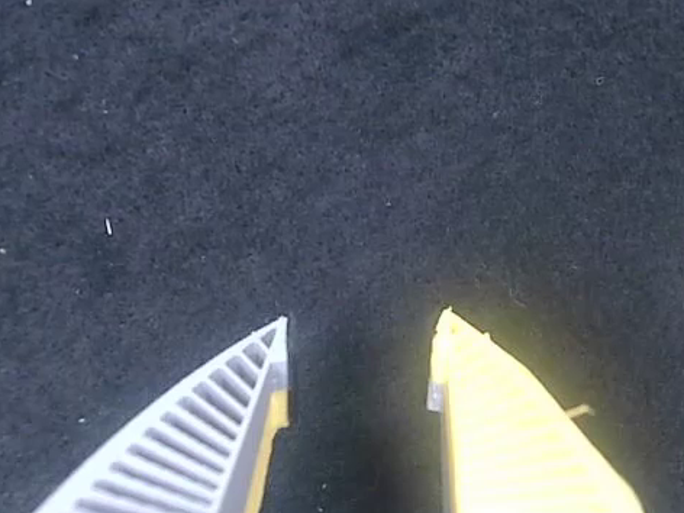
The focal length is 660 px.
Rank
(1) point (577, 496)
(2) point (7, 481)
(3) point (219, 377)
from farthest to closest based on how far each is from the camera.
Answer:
(2) point (7, 481) → (3) point (219, 377) → (1) point (577, 496)

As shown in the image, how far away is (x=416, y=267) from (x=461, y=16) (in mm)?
67

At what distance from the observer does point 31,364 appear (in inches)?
5.71

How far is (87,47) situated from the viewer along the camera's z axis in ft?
0.500

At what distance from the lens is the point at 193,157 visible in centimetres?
15.5

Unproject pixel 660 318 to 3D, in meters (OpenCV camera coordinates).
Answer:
(0.084, 0.016, 0.173)

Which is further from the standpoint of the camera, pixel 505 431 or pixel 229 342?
pixel 229 342

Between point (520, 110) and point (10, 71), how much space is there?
123 millimetres

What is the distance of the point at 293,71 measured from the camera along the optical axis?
0.527 ft

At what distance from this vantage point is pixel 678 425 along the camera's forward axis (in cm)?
17.2

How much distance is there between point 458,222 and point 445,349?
1.99 inches

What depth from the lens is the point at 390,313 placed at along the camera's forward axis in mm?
160

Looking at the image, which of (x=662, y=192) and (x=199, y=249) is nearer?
(x=199, y=249)

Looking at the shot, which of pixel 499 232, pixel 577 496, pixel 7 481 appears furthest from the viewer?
pixel 499 232

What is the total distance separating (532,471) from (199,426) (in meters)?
0.048

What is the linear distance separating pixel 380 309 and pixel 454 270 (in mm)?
21

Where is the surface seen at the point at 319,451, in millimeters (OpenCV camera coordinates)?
(-5, 45, 154)

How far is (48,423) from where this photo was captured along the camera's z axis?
145 mm

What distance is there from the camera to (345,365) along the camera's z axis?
157mm

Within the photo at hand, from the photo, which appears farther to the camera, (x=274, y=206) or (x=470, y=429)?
(x=274, y=206)

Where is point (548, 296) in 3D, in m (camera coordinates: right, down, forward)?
(0.053, 0.010, 0.168)

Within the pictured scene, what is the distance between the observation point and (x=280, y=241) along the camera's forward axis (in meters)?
0.157
